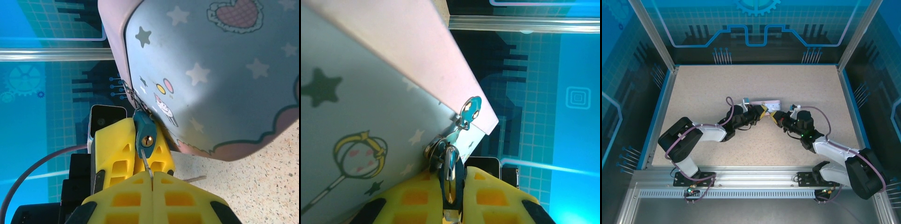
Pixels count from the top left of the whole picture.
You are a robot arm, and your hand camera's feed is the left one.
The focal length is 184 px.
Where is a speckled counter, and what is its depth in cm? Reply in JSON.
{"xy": [266, 186], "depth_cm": 20.9}
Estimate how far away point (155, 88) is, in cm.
8.0
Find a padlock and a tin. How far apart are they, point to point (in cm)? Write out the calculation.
Padlock: at (145, 131), depth ≈ 11.1 cm
Tin: at (224, 79), depth ≈ 5.2 cm
Difference across the image ≈ 3.2 cm
Depth difference = 11.1 - 5.2 = 5.9 cm
Distance = √(difference across the image² + depth difference²) = √(3.2² + 5.9²) = 6.7 cm
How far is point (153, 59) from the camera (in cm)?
6.3
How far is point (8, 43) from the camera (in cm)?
69.9
